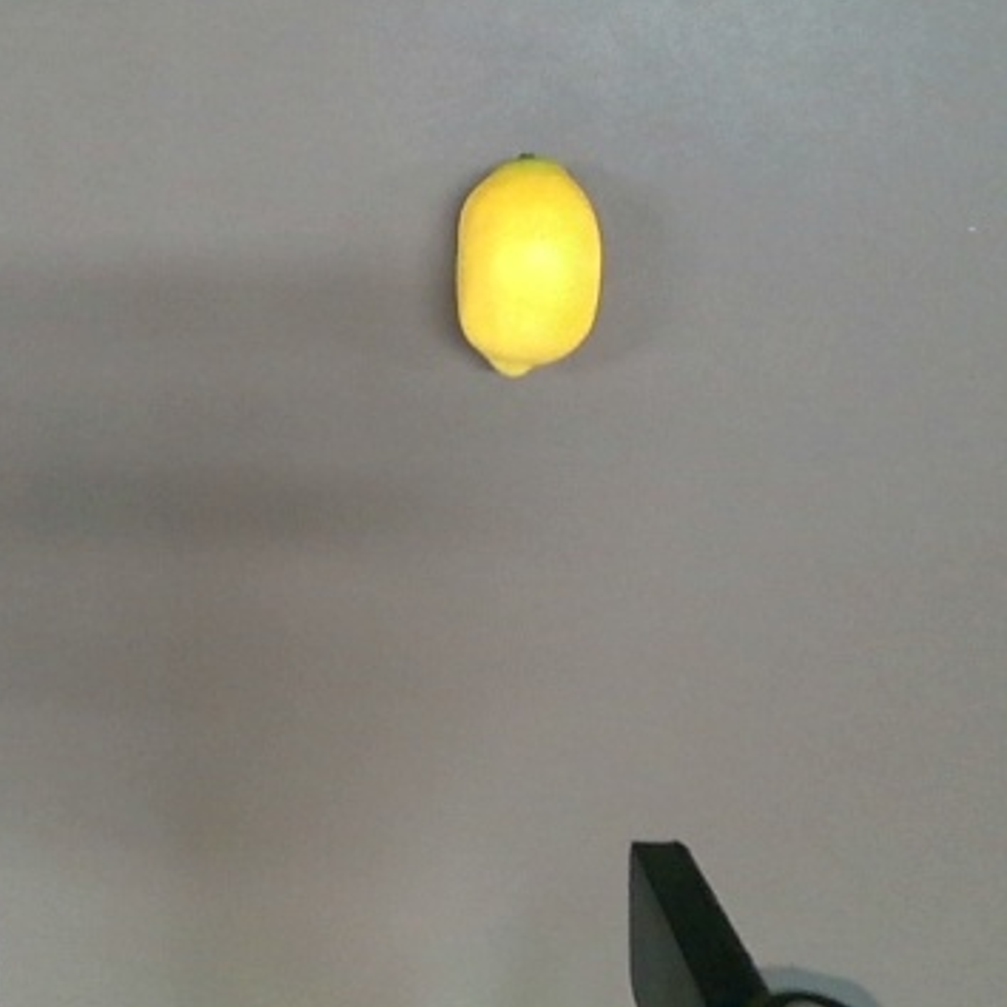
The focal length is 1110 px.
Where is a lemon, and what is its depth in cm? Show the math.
Pixel: (530, 240)
Edges: (529, 155), (529, 368)
Apparent size = 368 − 155 = 213 px
Real size ≈ 8.6 cm
Depth = focal length × real size / apparent size = 1110 × 8.6 / 213 = 44.8 cm
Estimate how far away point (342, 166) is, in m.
0.490
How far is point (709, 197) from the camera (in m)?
0.480
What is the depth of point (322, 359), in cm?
51.8
